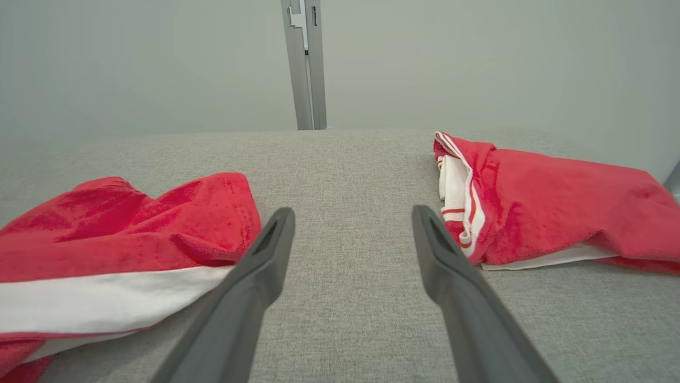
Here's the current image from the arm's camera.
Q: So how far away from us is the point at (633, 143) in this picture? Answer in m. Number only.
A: 0.71
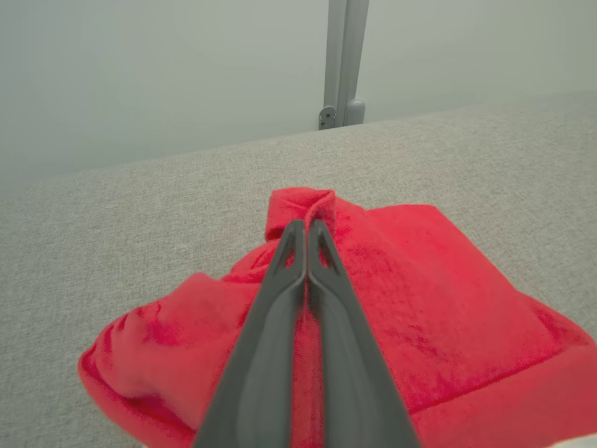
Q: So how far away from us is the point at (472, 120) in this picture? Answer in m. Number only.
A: 0.36
